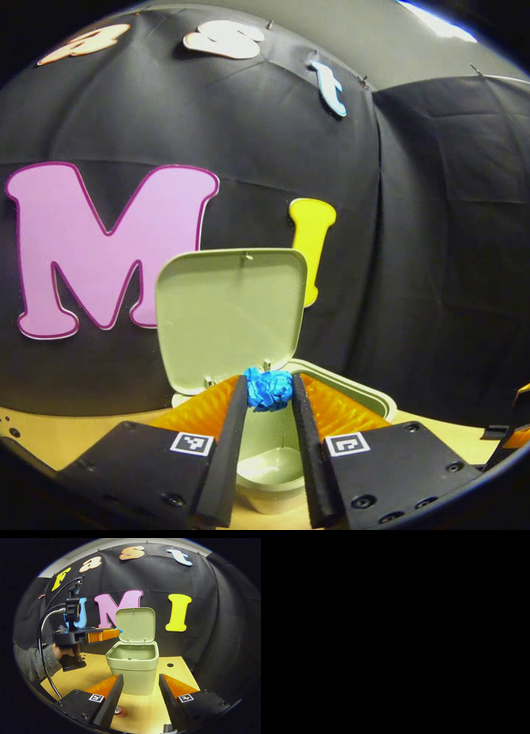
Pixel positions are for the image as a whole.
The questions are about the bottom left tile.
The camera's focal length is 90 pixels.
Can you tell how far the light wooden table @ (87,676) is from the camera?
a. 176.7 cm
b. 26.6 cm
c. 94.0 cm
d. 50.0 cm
d
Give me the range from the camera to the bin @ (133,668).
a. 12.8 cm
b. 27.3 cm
b
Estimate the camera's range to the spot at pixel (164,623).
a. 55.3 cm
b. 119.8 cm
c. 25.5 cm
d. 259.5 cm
a
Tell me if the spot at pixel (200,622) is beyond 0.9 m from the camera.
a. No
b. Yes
a
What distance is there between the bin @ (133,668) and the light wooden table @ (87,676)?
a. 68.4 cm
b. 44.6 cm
b
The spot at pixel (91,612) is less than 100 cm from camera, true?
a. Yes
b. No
a
